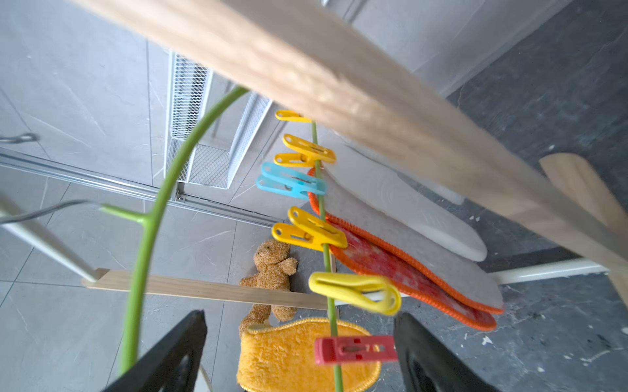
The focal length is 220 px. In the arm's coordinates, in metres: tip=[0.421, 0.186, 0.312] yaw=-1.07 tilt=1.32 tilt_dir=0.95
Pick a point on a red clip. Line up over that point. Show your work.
Red clip: pixel (337, 350)
Spot straight below the gripper: (561, 346)
Offset right in the image ≈ -0.026 m
Offset up in the image ≈ -0.008 m
Image right, in the arm's axes = (cos(yaw), sin(yaw)) = (cos(-1.07), sin(-1.07)) = (0.480, -0.877)
Image up, in the arm's axes = (-sin(yaw), cos(yaw)) = (0.877, 0.480)
Move = offset right · image right + offset up · image up = -0.026 · (0.480, -0.877) + (-0.008) · (0.877, 0.480) = (-0.019, 0.019) m
Goal = tip + move = (0.421, 0.186) + (-0.019, 0.019) = (0.402, 0.205) m
Length of the move = √((-0.019)² + 0.019²) = 0.027 m
Lined up already (within 0.02 m)? 0.027 ≥ 0.02, so no
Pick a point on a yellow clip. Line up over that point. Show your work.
Yellow clip: pixel (345, 287)
Spot straight below the gripper: (561, 346)
Offset right in the image ≈ -0.021 m
Offset up in the image ≈ 0.023 m
Image right, in the arm's axes = (cos(yaw), sin(yaw)) = (cos(-1.07), sin(-1.07)) = (0.480, -0.877)
Image up, in the arm's axes = (-sin(yaw), cos(yaw)) = (0.877, 0.480)
Move = offset right · image right + offset up · image up = -0.021 · (0.480, -0.877) + 0.023 · (0.877, 0.480) = (0.010, 0.029) m
Goal = tip + move = (0.421, 0.186) + (0.010, 0.029) = (0.431, 0.215) m
Length of the move = √(0.010² + 0.029²) = 0.031 m
Lined up already (within 0.02 m)? 0.031 ≥ 0.02, so no
